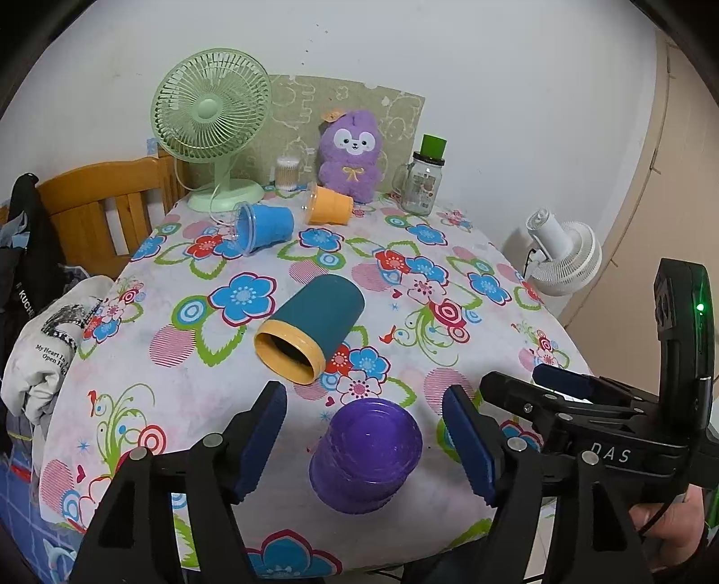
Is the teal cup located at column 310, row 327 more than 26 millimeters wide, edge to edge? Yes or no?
yes
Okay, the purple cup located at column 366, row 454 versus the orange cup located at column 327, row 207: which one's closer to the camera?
The nearer one is the purple cup.
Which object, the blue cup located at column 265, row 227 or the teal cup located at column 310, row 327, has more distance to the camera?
The blue cup is more distant.
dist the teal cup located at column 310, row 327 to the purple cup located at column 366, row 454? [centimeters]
11.9 centimeters or so.
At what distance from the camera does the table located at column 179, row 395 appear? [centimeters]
It's 20.2 centimeters away.
